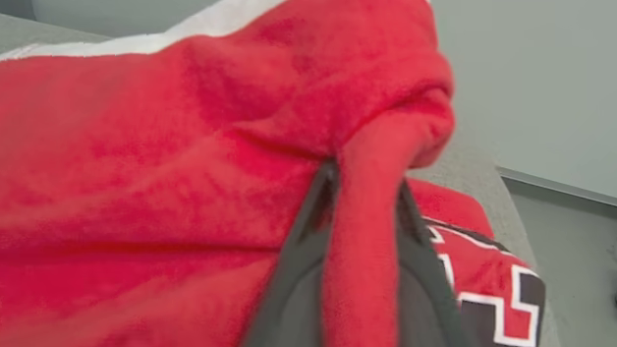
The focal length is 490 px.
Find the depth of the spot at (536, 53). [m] 0.584
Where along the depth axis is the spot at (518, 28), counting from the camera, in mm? 554
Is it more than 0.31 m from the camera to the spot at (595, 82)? yes
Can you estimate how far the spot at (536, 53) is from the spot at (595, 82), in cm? 11.3
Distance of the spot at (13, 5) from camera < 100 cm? yes
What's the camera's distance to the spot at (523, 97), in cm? 65.1
